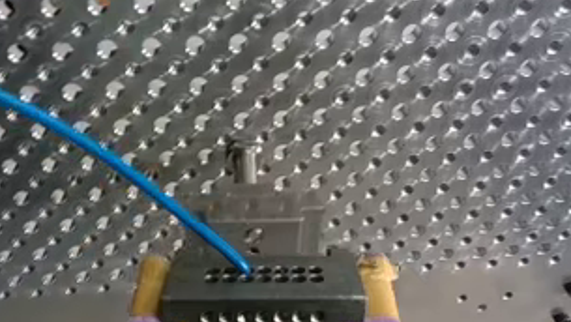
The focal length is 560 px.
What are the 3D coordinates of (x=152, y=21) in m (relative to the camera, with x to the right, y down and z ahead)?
(-0.060, -0.063, 0.255)

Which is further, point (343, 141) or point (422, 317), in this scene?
point (422, 317)

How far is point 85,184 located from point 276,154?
10.3 centimetres

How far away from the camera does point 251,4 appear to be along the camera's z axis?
10.10 inches

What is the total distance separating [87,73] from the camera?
0.266 metres

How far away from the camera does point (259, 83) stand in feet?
0.909

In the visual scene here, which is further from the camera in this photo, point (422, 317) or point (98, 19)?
point (422, 317)

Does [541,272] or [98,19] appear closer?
[98,19]

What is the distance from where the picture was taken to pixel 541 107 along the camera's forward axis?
0.991 ft

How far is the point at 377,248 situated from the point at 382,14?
5.68 inches

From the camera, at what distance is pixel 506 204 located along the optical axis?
1.103 ft

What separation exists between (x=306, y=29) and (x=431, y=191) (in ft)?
0.404

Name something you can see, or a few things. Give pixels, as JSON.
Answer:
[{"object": "holder", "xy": [263, 214]}, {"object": "grey connector", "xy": [257, 292]}, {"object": "blue cable", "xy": [51, 120]}]

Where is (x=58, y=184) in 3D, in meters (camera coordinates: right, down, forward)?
(-0.120, 0.012, 0.295)

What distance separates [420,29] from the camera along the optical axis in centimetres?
27.2

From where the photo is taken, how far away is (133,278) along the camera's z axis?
0.336 m

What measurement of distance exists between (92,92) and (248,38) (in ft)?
0.259

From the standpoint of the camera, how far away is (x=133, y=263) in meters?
0.332
